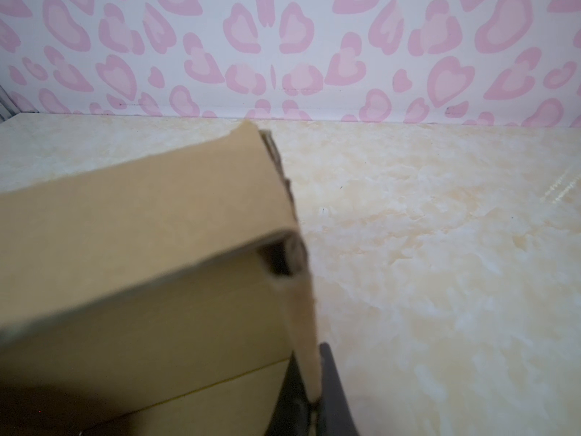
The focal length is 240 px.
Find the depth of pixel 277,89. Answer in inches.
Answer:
Depth: 18.1 in.
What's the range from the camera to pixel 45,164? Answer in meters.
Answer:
Somewhere near 0.422 m.
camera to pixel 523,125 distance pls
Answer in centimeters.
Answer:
Approximately 42.0 cm.
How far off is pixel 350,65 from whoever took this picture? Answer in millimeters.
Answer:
Pixel 350,65 sits about 409 mm away.
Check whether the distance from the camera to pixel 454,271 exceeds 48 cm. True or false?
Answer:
false
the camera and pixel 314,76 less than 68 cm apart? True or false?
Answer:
true
